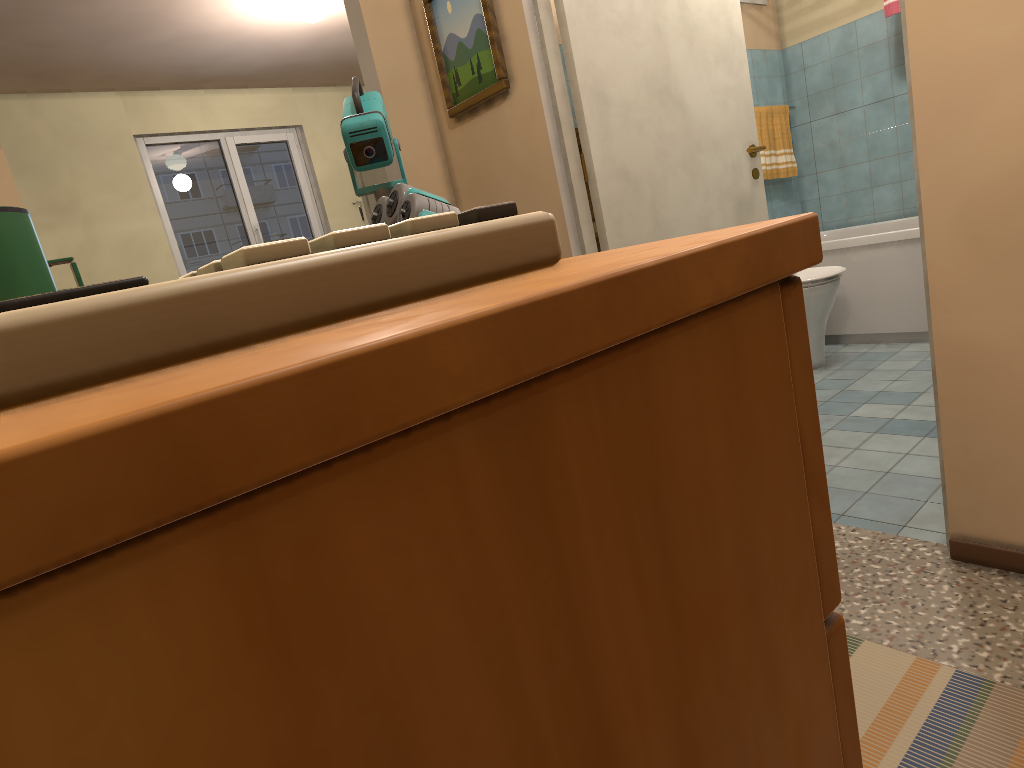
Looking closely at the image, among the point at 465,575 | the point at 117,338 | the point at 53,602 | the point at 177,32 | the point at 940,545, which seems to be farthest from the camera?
the point at 177,32

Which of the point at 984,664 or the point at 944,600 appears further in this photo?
the point at 944,600

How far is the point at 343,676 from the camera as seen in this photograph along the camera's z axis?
11.7 centimetres

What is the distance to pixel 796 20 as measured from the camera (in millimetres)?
3704

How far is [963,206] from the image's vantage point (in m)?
1.211

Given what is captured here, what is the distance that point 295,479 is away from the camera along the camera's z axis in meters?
0.111

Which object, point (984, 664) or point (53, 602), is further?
point (984, 664)

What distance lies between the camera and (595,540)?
0.519ft

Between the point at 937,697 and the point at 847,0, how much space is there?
147.37 inches

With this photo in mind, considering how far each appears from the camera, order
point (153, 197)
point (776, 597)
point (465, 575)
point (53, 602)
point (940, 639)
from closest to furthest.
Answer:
point (53, 602) < point (465, 575) < point (776, 597) < point (940, 639) < point (153, 197)

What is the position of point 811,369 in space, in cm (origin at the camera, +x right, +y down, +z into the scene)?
(10.8, -0.5, 22.9)

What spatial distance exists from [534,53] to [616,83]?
0.294 meters

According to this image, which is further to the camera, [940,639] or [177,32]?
[177,32]

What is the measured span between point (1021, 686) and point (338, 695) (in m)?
1.348

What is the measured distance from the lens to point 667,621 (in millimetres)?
177

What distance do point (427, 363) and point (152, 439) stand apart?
4.8 cm

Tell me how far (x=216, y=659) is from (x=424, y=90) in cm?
247.0

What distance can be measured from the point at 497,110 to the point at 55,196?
12.566 feet

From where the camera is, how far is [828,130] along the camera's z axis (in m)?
3.747

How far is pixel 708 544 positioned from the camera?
0.189m

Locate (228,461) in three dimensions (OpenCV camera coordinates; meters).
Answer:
(-0.044, 0.012, 0.100)

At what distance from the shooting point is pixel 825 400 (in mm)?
2594

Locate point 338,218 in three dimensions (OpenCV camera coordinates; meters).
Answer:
(-1.528, -1.457, 5.608)
